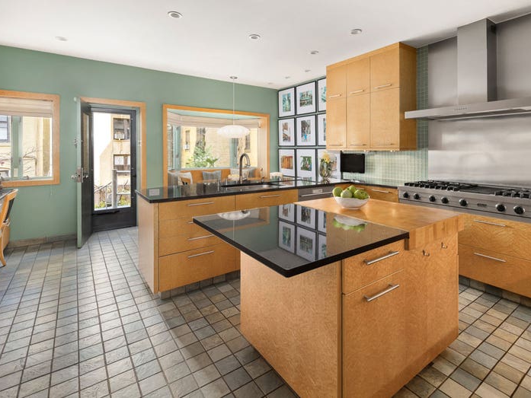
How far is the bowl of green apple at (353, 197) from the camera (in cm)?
217.8
